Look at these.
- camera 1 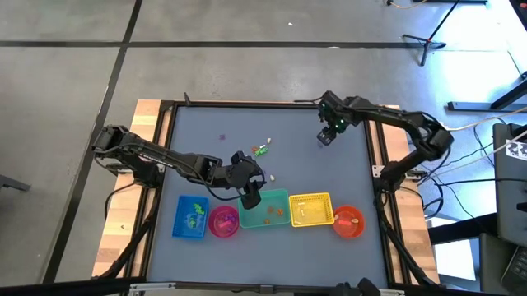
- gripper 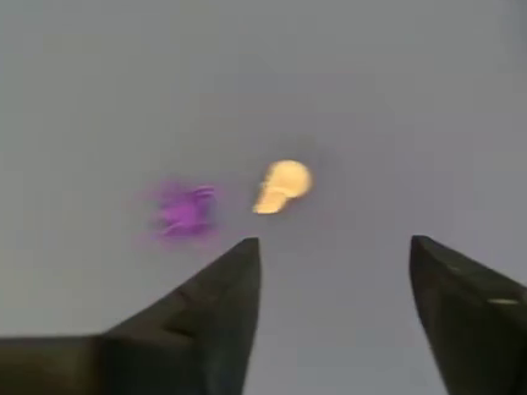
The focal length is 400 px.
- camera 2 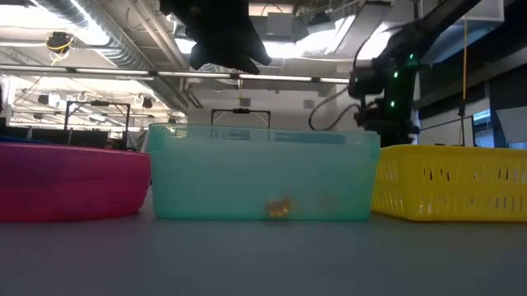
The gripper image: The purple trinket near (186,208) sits 16 cm from the camera.
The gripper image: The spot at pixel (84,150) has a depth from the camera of 16 cm.
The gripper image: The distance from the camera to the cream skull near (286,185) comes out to 16 cm.
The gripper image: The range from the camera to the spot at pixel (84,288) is 17 cm.
